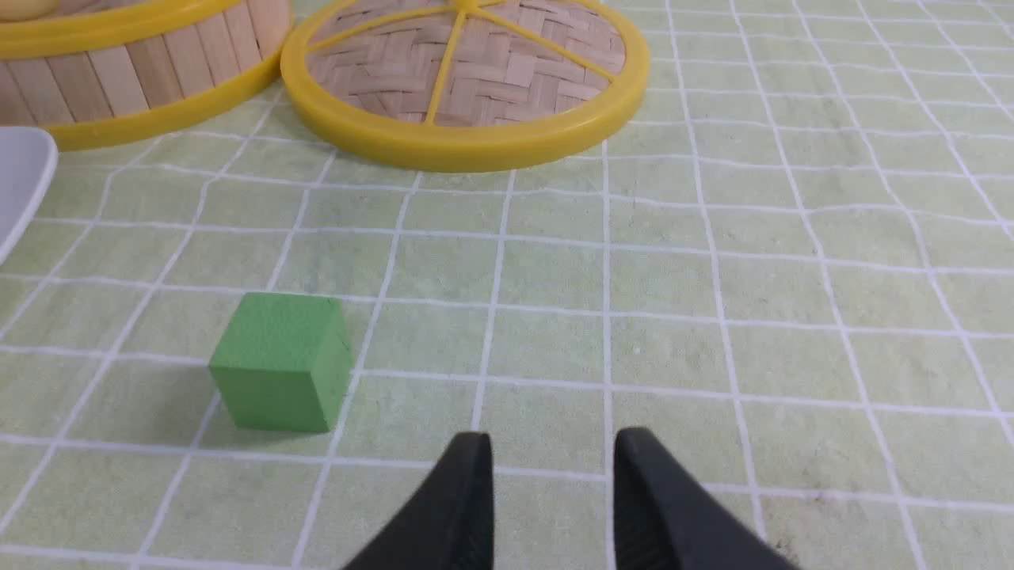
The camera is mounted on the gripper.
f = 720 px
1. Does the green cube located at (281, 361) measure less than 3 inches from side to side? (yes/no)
yes
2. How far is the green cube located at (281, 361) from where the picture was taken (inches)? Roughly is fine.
9 inches
